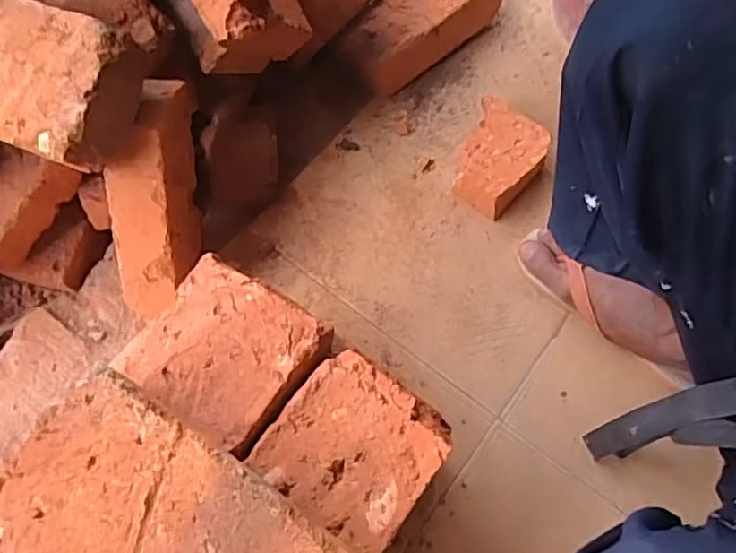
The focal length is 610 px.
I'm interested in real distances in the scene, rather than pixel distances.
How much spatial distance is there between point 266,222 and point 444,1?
0.335 m

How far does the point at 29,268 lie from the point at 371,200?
357 mm

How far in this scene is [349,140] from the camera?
2.291 feet

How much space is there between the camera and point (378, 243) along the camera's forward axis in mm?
658

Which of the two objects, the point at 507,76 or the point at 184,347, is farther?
the point at 507,76

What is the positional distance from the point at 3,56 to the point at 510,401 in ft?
1.705

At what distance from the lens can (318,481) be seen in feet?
1.234

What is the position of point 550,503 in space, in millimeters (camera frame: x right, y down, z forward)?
(170, 211, 566)

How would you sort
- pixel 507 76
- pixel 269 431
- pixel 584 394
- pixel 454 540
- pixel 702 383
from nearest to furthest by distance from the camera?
pixel 269 431
pixel 702 383
pixel 454 540
pixel 584 394
pixel 507 76

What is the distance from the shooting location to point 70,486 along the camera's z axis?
32.2 centimetres

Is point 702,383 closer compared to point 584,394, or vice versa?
point 702,383

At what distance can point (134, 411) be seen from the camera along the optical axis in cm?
33.6

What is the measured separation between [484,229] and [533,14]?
320 mm

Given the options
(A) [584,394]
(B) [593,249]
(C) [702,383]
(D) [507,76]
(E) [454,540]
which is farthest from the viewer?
(D) [507,76]

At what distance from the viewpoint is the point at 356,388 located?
0.395 meters

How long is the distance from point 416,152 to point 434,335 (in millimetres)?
216

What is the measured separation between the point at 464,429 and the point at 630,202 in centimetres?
31.5

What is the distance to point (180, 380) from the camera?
39.6cm

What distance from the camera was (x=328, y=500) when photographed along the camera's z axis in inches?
14.68

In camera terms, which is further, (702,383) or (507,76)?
(507,76)

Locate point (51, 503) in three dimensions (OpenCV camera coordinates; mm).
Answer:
(-165, 118, 319)

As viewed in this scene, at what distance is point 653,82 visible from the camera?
0.289m

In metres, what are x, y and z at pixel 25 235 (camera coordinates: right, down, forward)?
(-0.325, -0.039, 0.583)
